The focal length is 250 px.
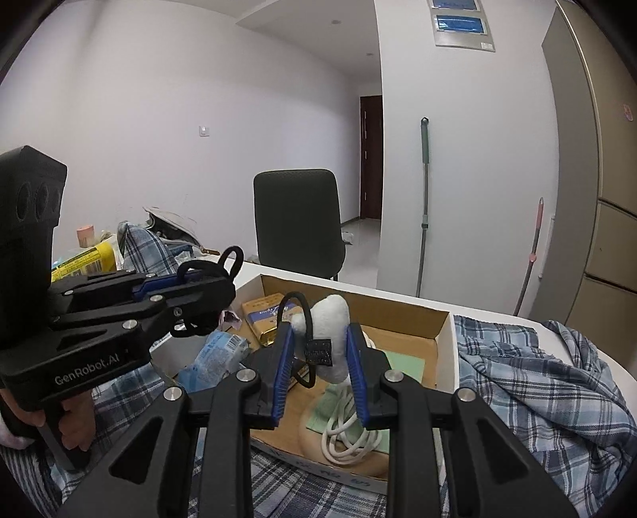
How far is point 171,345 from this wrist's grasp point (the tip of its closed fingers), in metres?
0.156

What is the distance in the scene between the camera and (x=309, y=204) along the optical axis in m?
0.973

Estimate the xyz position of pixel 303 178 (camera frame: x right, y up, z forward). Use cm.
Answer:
(-5.2, 34.7, 92.5)

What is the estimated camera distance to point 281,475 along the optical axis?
4.63 inches

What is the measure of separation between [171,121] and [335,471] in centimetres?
188.9

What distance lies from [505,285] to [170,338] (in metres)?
1.386

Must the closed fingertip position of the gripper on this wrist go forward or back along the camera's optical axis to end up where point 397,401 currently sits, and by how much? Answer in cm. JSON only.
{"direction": "back", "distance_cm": 6.1}

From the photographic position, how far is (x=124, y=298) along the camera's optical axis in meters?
0.121

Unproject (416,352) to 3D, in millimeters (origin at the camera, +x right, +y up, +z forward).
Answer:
(104, -89, 230)

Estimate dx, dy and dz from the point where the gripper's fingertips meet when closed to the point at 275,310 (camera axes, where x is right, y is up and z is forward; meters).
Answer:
(-0.046, -0.011, 0.128)

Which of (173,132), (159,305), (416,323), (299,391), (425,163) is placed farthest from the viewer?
(173,132)

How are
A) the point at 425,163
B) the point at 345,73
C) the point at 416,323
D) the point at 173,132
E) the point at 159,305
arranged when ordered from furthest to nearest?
1. the point at 345,73
2. the point at 173,132
3. the point at 425,163
4. the point at 416,323
5. the point at 159,305

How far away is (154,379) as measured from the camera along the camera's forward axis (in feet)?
0.619

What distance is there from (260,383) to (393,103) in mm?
1363

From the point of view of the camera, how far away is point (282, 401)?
0.246 ft

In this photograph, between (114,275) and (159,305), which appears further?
(114,275)

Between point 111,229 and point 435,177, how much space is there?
1.870 m

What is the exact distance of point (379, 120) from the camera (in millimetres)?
3403

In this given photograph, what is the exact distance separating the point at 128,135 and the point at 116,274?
5.223ft

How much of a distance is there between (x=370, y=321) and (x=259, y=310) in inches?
4.89

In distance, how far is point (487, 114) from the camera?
78.4 centimetres

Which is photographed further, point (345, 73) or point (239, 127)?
point (345, 73)

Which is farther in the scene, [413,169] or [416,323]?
[413,169]

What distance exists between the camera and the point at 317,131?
2702 millimetres

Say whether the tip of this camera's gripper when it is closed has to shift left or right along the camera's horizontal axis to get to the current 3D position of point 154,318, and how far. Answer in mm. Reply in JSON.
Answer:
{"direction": "left", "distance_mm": 73}

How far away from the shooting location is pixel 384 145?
1.139m

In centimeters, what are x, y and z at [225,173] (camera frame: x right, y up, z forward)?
(-74.7, 75.5, 178.8)
